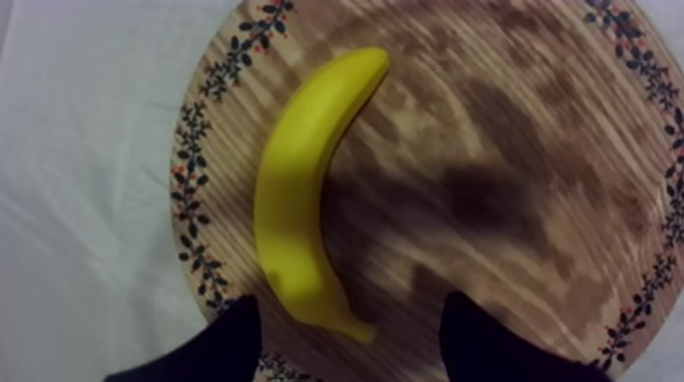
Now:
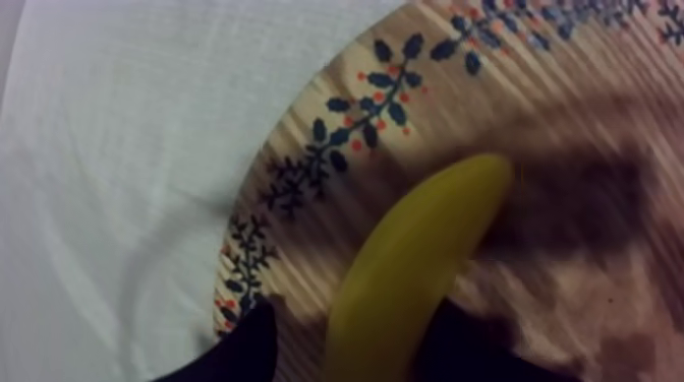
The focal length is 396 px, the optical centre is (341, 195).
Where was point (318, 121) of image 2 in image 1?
[233, 37]
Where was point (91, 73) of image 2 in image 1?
[80, 31]
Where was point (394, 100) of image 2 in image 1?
[278, 19]
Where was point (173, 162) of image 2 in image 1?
[143, 81]
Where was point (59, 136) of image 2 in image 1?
[54, 82]
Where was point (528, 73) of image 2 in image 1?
out of view
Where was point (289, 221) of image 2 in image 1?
[218, 102]
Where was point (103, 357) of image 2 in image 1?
[84, 257]
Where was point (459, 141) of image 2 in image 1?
[318, 38]
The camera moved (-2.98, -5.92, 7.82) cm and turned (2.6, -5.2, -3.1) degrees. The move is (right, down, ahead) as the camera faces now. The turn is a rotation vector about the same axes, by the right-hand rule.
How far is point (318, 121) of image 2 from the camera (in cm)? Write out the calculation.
In image 1: (233, 37)
Lens distortion: too large to triangulate
Depth ≈ 14.6 cm
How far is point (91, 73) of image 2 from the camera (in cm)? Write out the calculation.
In image 1: (80, 31)
Lens distortion: too large to triangulate
Depth ≈ 19.5 cm
